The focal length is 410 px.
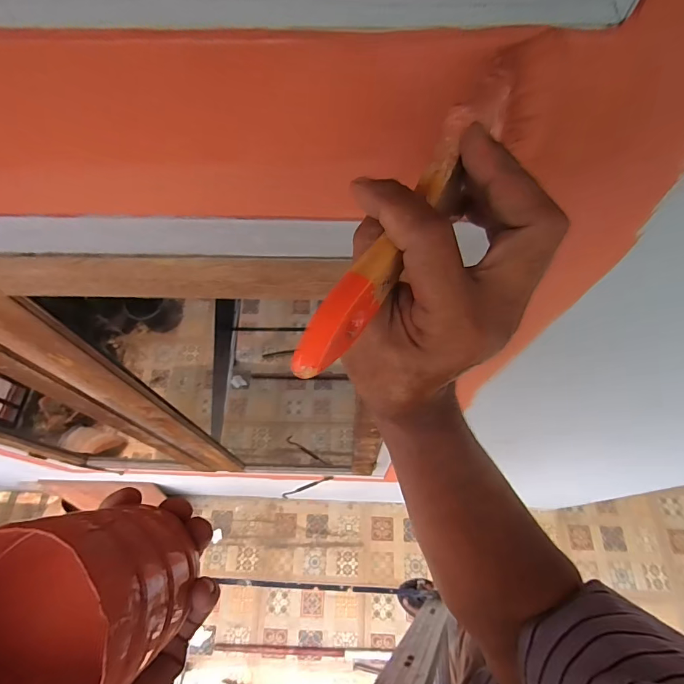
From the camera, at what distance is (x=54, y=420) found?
2360mm

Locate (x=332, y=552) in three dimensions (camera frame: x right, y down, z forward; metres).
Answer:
(-0.047, 1.048, 2.023)

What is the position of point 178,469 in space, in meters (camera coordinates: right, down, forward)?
(-0.563, 0.440, 1.401)

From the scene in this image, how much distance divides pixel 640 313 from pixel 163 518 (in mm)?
2093

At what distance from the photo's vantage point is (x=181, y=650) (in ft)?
0.814

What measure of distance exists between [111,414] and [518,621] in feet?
2.544

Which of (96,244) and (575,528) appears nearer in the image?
(96,244)

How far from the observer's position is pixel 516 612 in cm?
29.0

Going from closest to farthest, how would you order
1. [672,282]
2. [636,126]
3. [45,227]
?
[636,126] → [45,227] → [672,282]

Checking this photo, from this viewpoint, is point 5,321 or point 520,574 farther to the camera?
point 5,321

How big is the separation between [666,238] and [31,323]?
80.43 inches

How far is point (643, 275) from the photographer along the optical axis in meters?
1.717

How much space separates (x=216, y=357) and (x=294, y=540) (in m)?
1.203

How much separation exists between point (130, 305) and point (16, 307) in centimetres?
225.8

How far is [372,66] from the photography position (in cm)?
20.9

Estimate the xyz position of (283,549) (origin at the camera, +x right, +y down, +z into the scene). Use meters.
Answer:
(-0.288, 1.028, 2.013)

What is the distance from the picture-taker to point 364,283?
166 mm

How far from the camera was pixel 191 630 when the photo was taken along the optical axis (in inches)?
9.98

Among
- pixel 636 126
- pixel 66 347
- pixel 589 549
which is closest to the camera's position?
pixel 636 126

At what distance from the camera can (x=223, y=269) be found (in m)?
0.369

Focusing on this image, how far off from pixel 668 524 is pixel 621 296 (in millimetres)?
1188

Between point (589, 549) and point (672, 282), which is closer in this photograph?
point (672, 282)

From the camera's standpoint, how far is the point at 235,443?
7.427 ft
